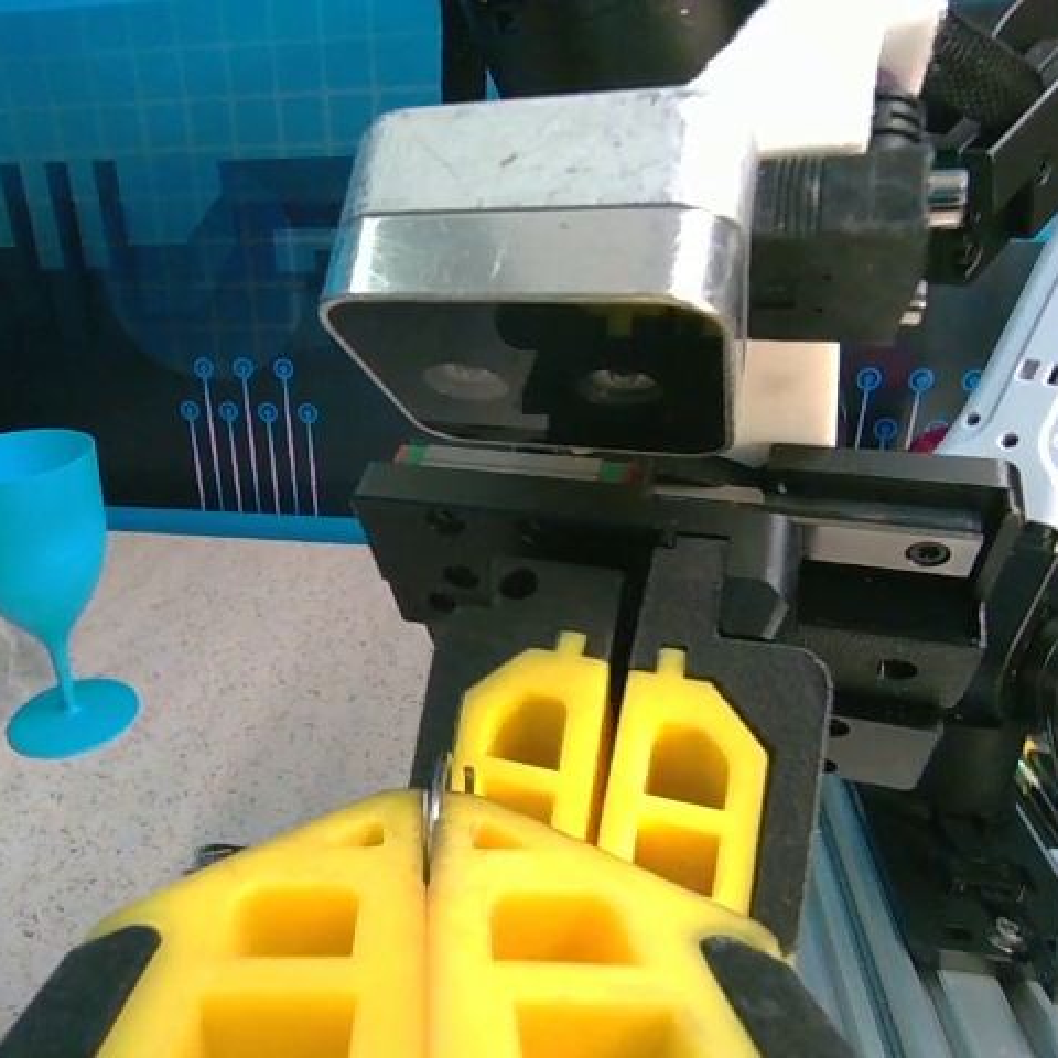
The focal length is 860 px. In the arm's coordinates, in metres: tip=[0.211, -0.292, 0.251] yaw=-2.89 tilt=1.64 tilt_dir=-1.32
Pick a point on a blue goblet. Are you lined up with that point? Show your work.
Blue goblet: pixel (16, 497)
Where the gripper would land if it went straight down: below the image
Gap right in the image ≈ -0.202 m
Gap up in the image ≈ 0.304 m
Image right, in the arm's axes = (cos(yaw), sin(yaw)) = (cos(-2.89), sin(-2.89)) = (-0.969, -0.249)
Image up, in the arm's axes = (-sin(yaw), cos(yaw)) = (0.249, -0.969)
Move = gap right × image right + gap up × image up = -0.202 × (-0.969, -0.249) + 0.304 × (0.249, -0.969) = (0.271, -0.244) m
New position = tip + move = (0.211, -0.292) + (0.271, -0.244) = (0.482, -0.536) m
Distance to move = √(0.271² + (-0.244)²) = 0.365 m
Lined up (within 0.02 m)? 0.365 ≥ 0.02, so no
